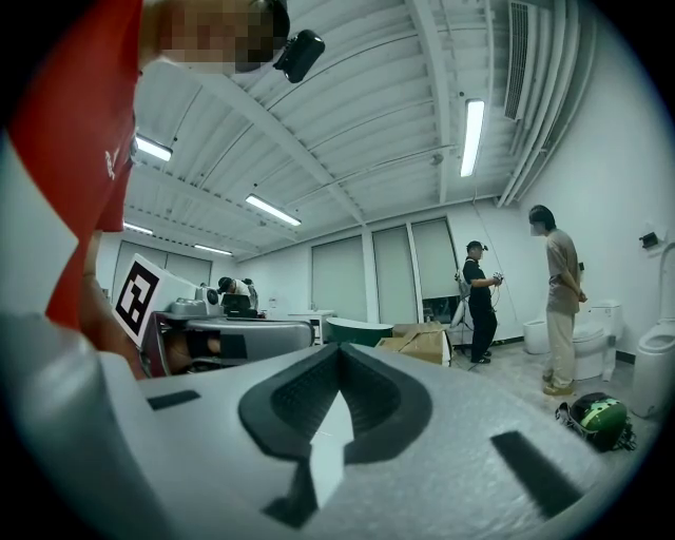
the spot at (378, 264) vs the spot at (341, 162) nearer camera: spot at (341, 162)
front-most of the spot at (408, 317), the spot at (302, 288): spot at (408, 317)
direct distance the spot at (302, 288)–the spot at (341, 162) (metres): 3.18
